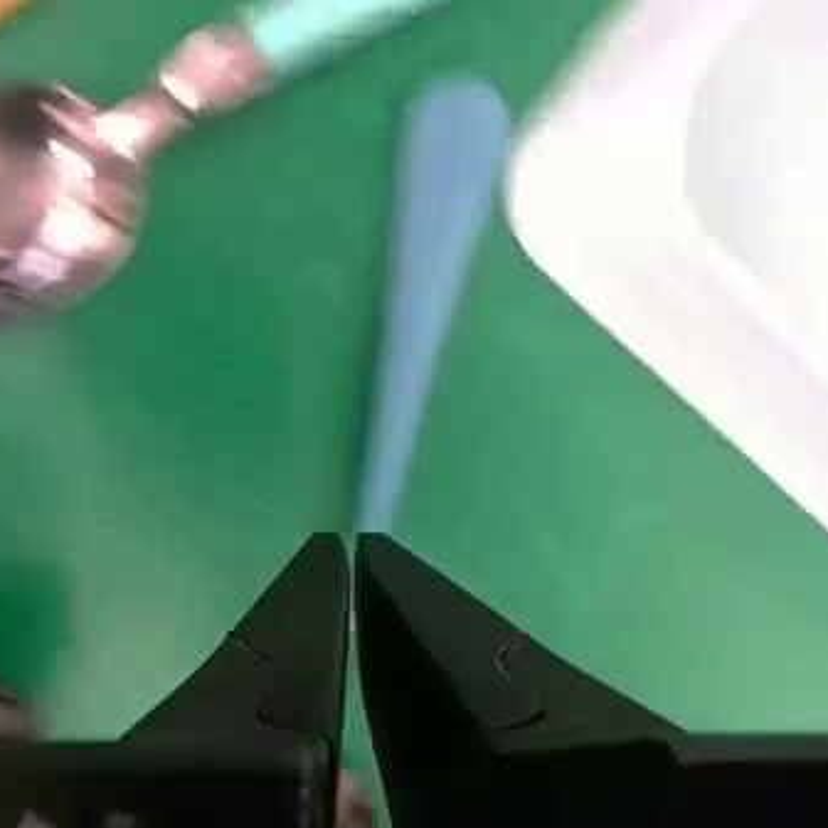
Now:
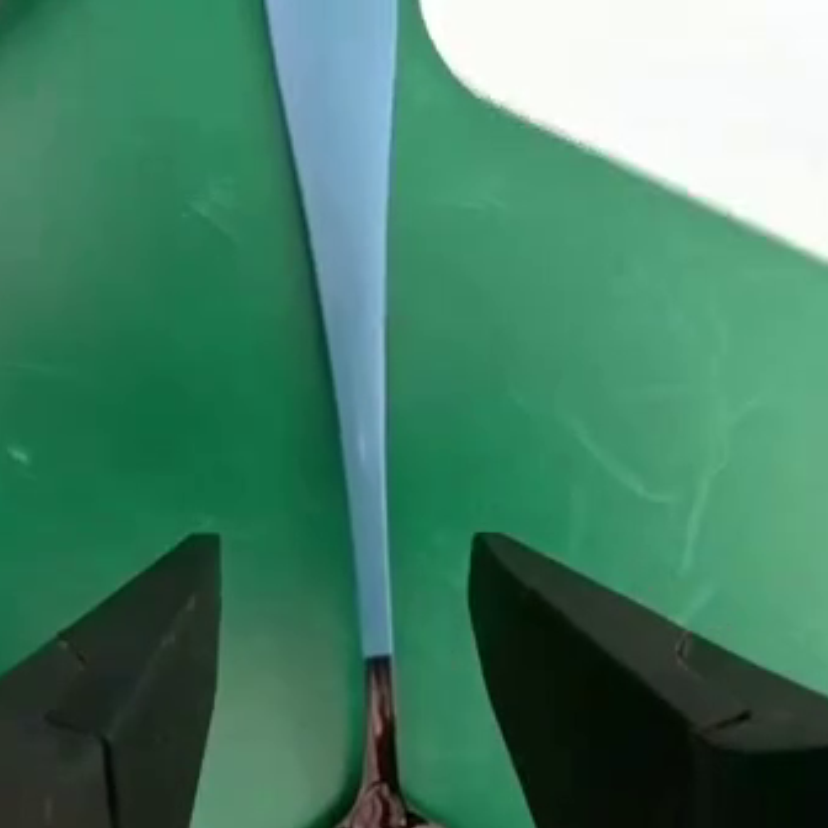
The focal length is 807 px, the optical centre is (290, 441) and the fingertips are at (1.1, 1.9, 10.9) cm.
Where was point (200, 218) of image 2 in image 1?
[315, 281]
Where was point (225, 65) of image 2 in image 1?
[364, 183]
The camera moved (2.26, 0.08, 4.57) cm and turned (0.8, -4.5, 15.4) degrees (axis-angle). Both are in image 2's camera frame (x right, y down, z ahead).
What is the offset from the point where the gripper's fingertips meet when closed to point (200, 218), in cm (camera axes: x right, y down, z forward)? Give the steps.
Match in image 1: (315, 281)
Lens distortion: small
Without the rotation = (315, 281) rotated by (-0.8, 4.5, -15.4) degrees = (336, 283)
Disparity in x = 336 − 200 = 136 px
Pixels from centre = 336 − 290 = 46 px
Depth = (focal length × move right − pixels from centre × move ahead) / disparity = (807 × 2.26 − 46 × 4.57) / 136 = (1823.82 − 210.22) / 136 = 1613.6 / 136 = 11.9 cm
Right of the camera = (x − centre x) × depth / focal length = (200 − 290) × 11.9 / 807 = -1.3 cm
Down from the camera = (y − centre y) × depth / focal length = (218 − 441) × 11.9 / 807 = -3.3 cm
From the fingertips = (right, down, depth) − fingertips = (-1.3, -3.3, 11.9) − (1.1, 1.9, 10.9) = (-2.4, -5.2, 1.0) cm
Between the fingers? no
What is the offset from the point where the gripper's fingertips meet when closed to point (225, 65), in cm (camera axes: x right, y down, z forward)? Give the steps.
Match in image 1: (364, 183)
Lens distortion: small
Without the rotation = (364, 183) rotated by (-0.8, 4.5, -15.4) degrees = (357, 175)
Disparity in x = 357 − 225 = 132 px
Pixels from centre = 357 − 290 = 67 px
Depth = (focal length × move right − pixels from centre × move ahead) / disparity = (807 × 2.26 − 67 × 4.57) / 132 = (1823.82 − 306.19) / 132 = 1517.63 / 132 = 11.5 cm
Right of the camera = (x − centre x) × depth / focal length = (225 − 290) × 11.5 / 807 = -0.9 cm
Down from the camera = (y − centre y) × depth / focal length = (65 − 441) × 11.5 / 807 = -5.4 cm
From the fingertips = (right, down, depth) − fingertips = (-0.9, -5.4, 11.5) − (1.1, 1.9, 10.9) = (-2.0, -7.3, 0.6) cm
Between the fingers? no
